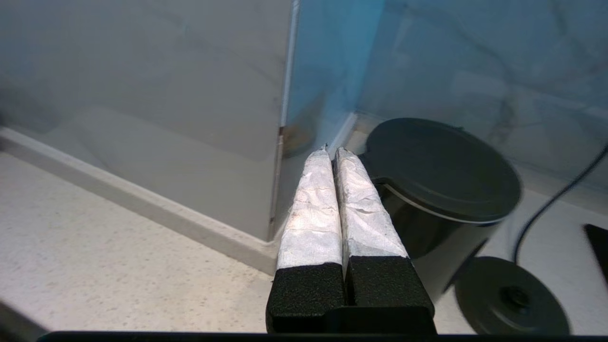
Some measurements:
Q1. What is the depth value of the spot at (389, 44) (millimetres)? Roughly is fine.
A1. 531 mm

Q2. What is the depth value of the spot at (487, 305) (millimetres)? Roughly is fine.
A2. 387 mm

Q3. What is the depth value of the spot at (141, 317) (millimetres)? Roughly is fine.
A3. 338 mm

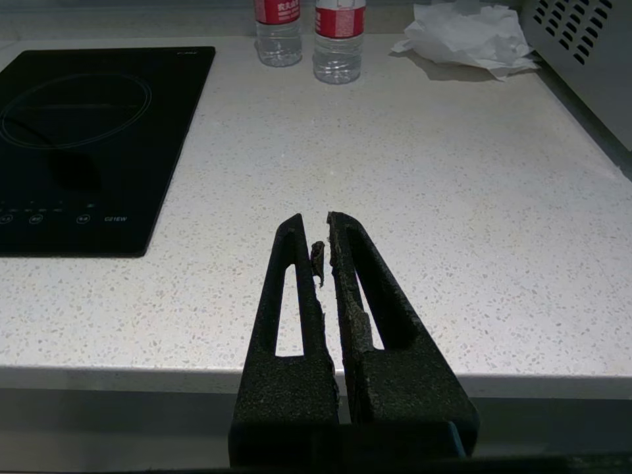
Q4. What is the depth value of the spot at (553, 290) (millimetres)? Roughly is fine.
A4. 331 mm

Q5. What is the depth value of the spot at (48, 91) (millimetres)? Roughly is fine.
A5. 531 mm

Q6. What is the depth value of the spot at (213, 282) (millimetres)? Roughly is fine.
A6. 330 mm

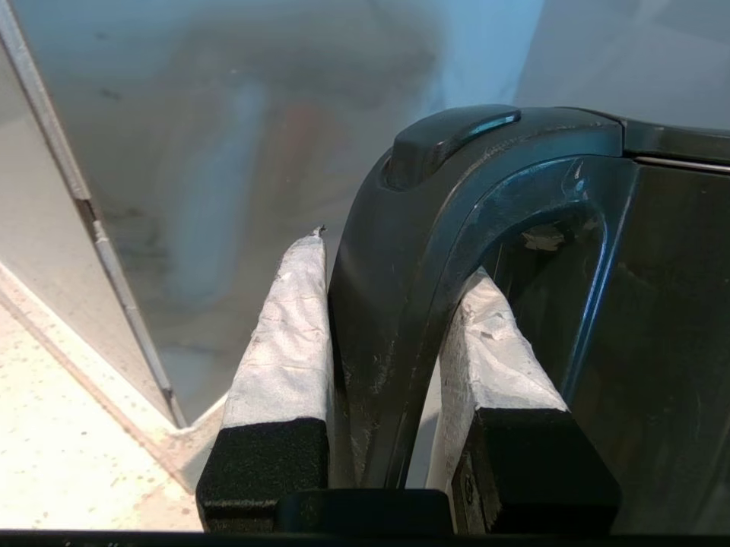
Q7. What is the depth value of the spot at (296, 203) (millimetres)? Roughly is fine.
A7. 268 mm

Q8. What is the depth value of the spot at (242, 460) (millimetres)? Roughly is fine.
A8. 73 mm

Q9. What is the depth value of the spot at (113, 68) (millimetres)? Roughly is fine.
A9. 146 mm

